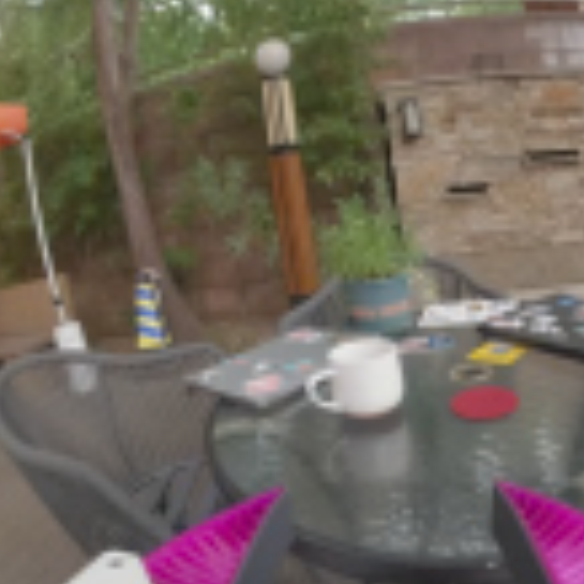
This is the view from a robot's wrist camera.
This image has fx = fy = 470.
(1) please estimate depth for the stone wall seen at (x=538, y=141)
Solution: 10.4 ft
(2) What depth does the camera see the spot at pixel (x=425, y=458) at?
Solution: 1.5 ft
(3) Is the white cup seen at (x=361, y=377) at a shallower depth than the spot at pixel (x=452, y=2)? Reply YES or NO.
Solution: YES
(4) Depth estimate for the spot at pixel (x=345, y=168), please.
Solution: 10.5 ft
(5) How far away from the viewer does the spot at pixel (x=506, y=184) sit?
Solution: 10.9 ft
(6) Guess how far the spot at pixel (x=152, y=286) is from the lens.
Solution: 11.2 ft
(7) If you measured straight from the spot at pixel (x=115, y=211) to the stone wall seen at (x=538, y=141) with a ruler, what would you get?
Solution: 11.6 ft
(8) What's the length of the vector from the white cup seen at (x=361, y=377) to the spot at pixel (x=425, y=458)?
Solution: 0.4 ft
